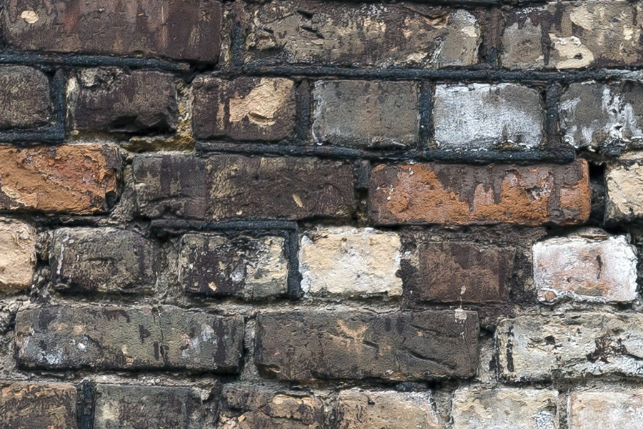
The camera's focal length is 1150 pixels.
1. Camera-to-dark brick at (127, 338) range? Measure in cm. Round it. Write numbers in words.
One hundred eighteen centimetres.
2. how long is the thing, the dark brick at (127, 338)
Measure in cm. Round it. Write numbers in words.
Twenty-three centimetres.
